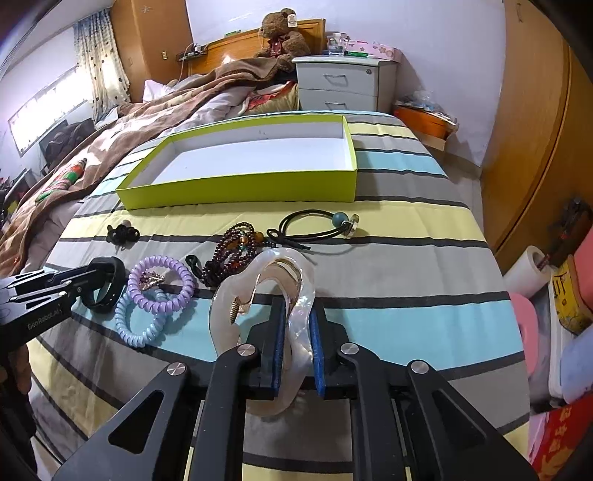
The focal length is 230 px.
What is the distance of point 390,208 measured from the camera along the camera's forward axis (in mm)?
189

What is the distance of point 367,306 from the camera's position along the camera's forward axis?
0.448ft

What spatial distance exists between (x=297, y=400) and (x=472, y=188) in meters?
1.39

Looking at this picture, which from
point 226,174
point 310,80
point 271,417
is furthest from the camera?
point 310,80

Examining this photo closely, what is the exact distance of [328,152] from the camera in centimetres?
25.9

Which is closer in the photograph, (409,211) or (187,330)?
(187,330)

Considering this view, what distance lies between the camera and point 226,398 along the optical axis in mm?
51

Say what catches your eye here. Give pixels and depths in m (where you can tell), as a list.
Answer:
- green box (237,185): 0.193 m
- striped cloth (389,259): 0.156 m
- beaded bracelet (234,248)

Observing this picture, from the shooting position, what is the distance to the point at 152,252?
7.23 inches

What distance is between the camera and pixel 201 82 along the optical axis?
101.6 cm

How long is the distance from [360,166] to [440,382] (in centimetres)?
23.0

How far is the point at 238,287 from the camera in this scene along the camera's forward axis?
12.4cm

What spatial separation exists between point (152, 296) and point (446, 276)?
0.22 metres

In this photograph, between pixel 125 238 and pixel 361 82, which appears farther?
pixel 361 82

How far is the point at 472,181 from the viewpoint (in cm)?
100.4

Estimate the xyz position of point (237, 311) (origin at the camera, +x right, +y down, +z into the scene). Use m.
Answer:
(-0.032, 0.035, 0.121)

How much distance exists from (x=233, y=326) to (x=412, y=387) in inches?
3.68

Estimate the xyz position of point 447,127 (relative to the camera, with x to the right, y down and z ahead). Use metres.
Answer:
(0.764, -0.606, 0.829)
